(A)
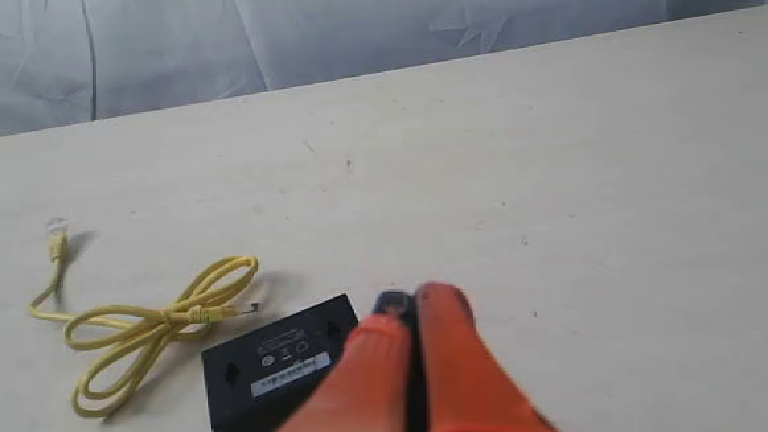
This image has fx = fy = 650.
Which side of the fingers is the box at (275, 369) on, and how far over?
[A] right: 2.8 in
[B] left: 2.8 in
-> B
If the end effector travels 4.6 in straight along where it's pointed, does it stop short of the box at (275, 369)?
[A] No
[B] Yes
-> B
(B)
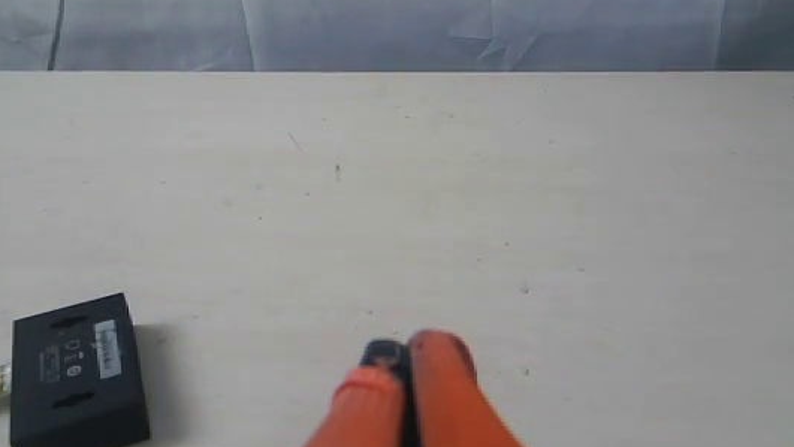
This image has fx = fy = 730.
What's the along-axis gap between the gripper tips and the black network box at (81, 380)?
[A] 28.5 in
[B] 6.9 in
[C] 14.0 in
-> B
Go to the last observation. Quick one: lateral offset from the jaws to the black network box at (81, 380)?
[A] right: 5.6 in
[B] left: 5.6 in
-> B
